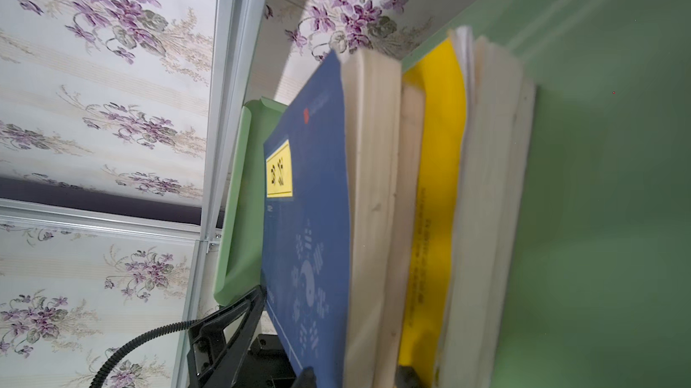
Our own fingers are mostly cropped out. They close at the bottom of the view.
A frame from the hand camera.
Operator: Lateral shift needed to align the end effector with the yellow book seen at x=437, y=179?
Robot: Right by 0.028m.
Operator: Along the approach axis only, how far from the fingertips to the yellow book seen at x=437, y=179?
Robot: 0.027m.
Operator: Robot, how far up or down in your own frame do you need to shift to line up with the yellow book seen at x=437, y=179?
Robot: Up by 0.057m.
